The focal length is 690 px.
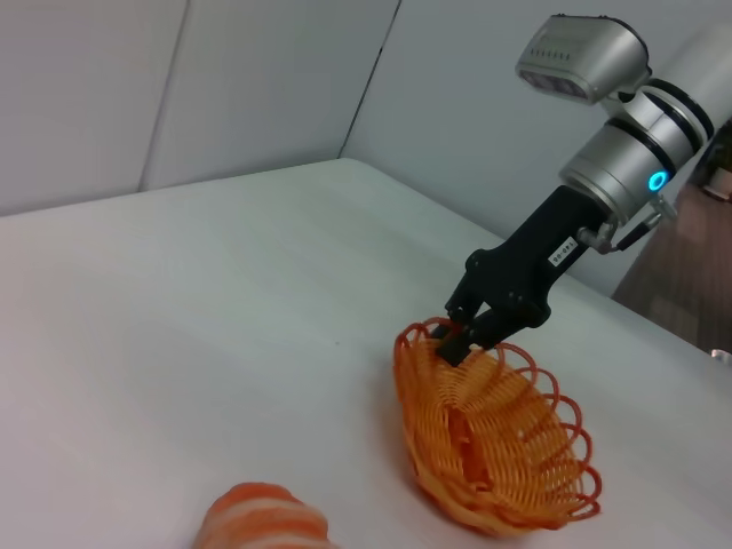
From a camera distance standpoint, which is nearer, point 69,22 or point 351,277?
point 69,22

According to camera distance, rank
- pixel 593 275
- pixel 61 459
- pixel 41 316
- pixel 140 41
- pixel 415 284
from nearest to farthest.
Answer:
1. pixel 61 459
2. pixel 41 316
3. pixel 140 41
4. pixel 415 284
5. pixel 593 275

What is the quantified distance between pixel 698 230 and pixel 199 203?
3.574 metres

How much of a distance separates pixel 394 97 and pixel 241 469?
0.644 metres

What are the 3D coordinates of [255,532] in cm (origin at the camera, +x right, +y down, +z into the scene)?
(-4.0, 10.0, 27.6)

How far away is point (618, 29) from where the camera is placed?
15.71 inches

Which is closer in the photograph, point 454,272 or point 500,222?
point 454,272

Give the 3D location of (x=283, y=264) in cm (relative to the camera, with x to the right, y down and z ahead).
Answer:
(-6.2, -1.1, 57.2)

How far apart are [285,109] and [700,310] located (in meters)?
2.254

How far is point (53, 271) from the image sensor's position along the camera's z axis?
0.445 m

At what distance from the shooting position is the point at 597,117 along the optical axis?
78.2cm

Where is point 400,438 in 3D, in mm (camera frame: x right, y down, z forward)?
(26, 100, 432)

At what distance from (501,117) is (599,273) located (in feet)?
0.721

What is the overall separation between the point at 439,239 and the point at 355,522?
448 mm

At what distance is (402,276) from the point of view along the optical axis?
64.4cm

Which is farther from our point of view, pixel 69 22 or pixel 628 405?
pixel 628 405

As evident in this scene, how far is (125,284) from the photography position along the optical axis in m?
0.463

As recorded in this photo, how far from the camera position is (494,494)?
39.1 centimetres

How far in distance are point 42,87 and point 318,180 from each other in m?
0.362

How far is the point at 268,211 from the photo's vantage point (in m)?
0.656

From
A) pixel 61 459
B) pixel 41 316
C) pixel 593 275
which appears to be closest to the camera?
pixel 61 459

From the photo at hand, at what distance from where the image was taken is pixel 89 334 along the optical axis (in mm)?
405

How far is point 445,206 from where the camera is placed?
89.4 centimetres
